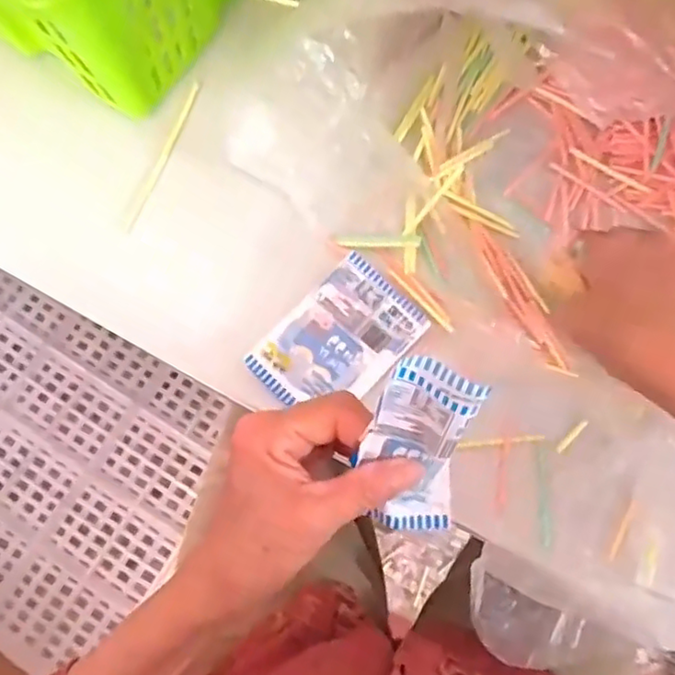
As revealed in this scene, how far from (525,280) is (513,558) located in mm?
177

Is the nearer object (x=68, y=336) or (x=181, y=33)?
(x=181, y=33)

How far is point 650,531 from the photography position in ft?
1.248

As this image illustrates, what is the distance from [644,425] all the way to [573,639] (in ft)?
0.438

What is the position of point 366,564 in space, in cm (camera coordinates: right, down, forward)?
(2.6, 20.1, 57.0)

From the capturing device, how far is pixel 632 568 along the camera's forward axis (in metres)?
0.377

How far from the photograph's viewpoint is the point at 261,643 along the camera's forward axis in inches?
18.00

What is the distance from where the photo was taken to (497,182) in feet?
1.472

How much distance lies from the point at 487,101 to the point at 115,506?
1.944 ft

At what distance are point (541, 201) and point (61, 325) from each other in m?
0.607

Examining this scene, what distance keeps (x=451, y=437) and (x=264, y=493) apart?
90 mm

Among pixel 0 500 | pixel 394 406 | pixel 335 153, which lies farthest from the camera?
pixel 0 500

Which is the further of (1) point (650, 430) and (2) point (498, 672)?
(2) point (498, 672)

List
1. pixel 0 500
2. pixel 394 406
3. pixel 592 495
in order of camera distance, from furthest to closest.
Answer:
pixel 0 500 > pixel 592 495 > pixel 394 406

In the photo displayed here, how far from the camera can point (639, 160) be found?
0.439 m

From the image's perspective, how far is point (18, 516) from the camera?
2.428 feet

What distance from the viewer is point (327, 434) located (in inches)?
11.97

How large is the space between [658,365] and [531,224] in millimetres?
165

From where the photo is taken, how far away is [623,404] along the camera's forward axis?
0.401 m

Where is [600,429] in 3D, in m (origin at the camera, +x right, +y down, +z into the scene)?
(0.165, 0.057, 0.402)

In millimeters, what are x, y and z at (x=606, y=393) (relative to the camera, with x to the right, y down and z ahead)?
(170, 35, 404)

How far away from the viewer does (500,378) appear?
0.405m
